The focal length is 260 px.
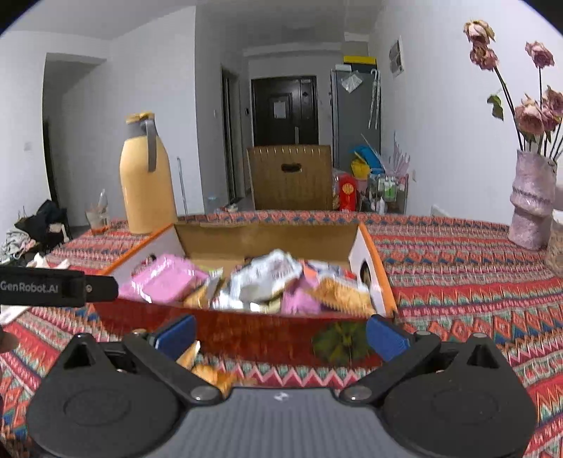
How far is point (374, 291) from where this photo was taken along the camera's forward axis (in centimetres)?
25.5

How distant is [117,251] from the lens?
0.510m

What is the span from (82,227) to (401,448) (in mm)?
4462

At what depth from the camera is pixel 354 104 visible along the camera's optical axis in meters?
2.532

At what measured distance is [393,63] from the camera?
1.694m

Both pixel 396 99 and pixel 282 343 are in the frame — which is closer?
pixel 282 343

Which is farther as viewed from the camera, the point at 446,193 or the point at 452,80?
the point at 446,193

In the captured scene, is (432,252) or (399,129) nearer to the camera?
(432,252)

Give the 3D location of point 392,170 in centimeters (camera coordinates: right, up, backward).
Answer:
(103.1, 78.7, -222.0)

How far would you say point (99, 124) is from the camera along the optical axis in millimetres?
2459

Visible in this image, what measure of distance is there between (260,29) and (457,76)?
134.26 inches

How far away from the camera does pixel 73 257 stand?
490mm

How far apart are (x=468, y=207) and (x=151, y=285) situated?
4.082ft

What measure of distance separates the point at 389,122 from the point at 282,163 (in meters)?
1.719

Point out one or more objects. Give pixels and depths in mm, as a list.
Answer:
- orange-gold snack [208,370]: 199 mm
- silver-white bag [264,278]: 255 mm

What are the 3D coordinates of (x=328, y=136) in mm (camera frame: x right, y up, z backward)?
(820, 2117, -4310)

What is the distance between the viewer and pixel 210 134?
110.13 inches

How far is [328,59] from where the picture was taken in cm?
358.2
